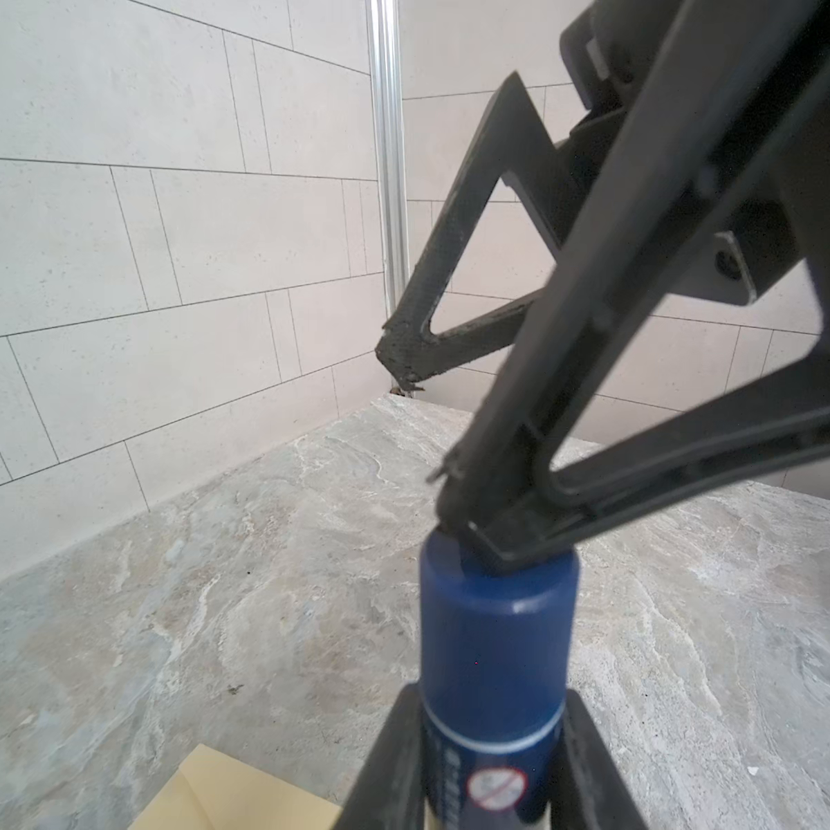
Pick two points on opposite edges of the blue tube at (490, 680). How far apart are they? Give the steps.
Real size: about 2.4 cm
Edges: (419, 680), (566, 681)
Size in the image = sqrt((566 - 419)^2 + (681 - 680)^2) = 147 px
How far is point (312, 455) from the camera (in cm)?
64.3
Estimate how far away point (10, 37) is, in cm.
38.7
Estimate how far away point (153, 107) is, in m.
0.481
